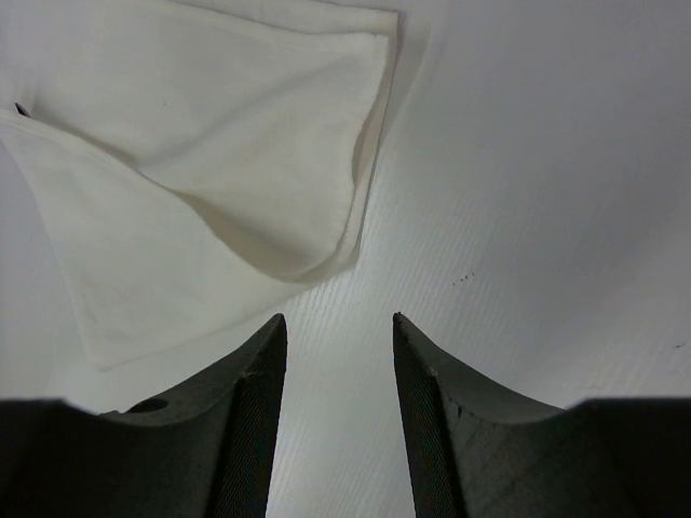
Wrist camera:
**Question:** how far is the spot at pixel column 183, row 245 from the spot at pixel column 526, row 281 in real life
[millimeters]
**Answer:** roughly 237 mm

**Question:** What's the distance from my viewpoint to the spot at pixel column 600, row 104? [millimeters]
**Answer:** roughly 196 mm

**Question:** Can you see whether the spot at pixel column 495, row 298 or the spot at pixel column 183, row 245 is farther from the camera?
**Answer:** the spot at pixel column 183, row 245

